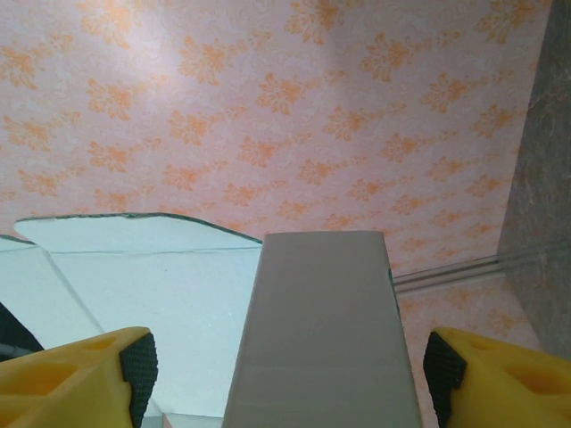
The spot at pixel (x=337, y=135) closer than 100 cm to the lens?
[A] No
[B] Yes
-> [B] Yes
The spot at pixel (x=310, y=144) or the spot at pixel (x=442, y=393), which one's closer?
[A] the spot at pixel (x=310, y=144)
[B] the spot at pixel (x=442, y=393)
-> [B] the spot at pixel (x=442, y=393)
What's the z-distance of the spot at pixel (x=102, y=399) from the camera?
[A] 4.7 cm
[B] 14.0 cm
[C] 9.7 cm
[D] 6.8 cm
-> [D] 6.8 cm
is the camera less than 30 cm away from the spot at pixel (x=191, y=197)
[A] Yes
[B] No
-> [B] No
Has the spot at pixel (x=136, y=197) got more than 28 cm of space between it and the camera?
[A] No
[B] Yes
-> [B] Yes
